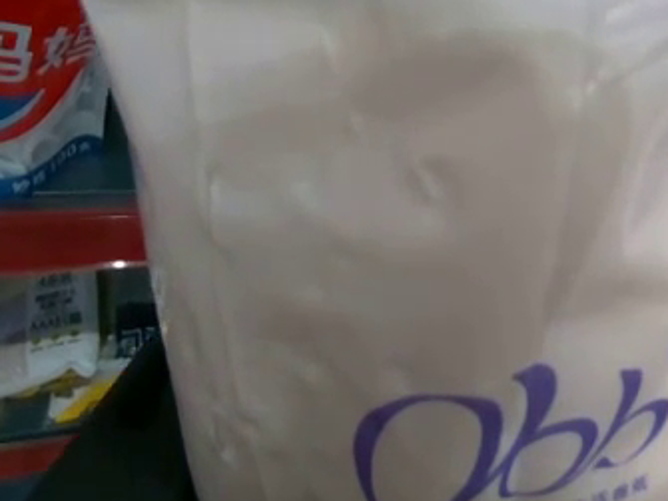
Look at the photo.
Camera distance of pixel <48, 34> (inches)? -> roughly 12.1 inches
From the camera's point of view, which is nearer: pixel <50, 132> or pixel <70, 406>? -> pixel <50, 132>
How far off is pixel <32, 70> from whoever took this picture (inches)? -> roughly 12.5 inches
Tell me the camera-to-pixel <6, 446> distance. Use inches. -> roughly 27.8 inches
